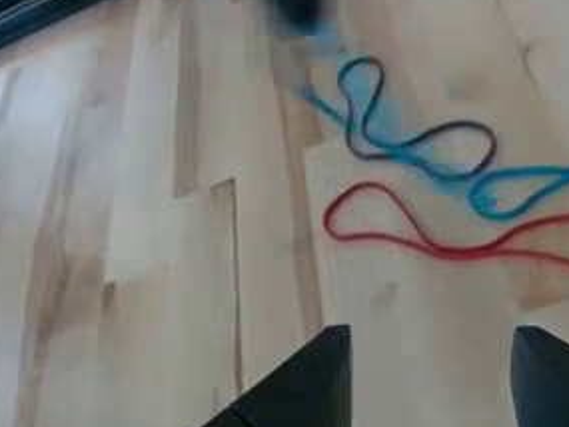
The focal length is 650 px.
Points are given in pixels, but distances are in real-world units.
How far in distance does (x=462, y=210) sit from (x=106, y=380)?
7.84 inches

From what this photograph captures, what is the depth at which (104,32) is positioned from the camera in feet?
1.855

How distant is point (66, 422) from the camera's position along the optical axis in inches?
13.32

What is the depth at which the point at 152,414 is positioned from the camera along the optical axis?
0.317m

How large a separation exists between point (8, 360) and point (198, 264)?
0.124 meters

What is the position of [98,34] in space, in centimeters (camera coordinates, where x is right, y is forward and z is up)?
(-15.1, 56.7, 14.7)

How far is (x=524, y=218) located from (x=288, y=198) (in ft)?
0.428

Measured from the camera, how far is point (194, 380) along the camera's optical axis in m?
0.316

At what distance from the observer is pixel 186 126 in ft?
1.438

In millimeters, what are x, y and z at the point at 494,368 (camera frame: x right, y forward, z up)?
(84, 249, -62)

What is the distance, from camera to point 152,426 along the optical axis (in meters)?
0.313

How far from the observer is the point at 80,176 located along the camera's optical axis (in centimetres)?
45.8

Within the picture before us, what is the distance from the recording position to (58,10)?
0.617m

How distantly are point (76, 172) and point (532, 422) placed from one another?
1.369ft

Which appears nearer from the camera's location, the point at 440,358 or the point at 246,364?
the point at 440,358

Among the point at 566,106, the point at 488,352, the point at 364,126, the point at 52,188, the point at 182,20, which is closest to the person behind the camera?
the point at 488,352

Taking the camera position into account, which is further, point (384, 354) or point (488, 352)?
point (384, 354)
